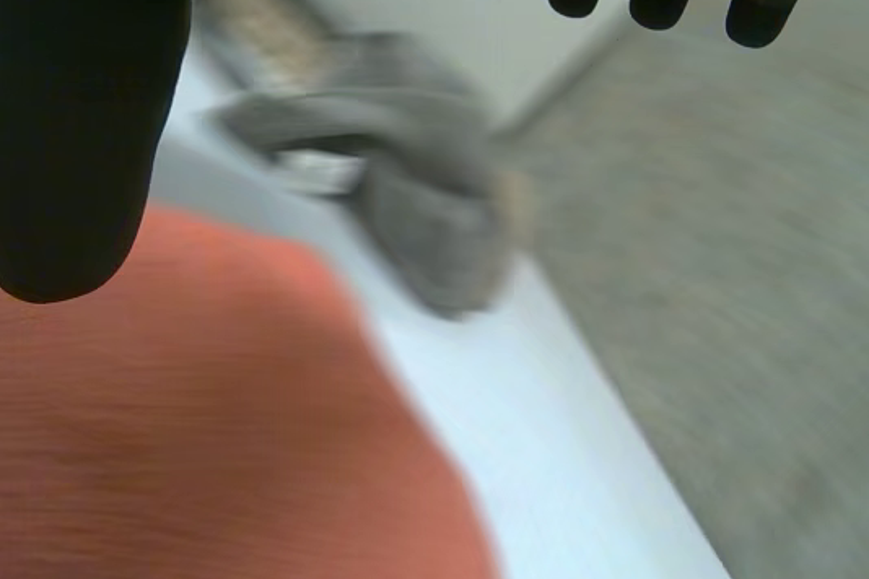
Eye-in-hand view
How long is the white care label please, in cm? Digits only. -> 5.9
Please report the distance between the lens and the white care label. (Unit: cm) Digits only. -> 43.6
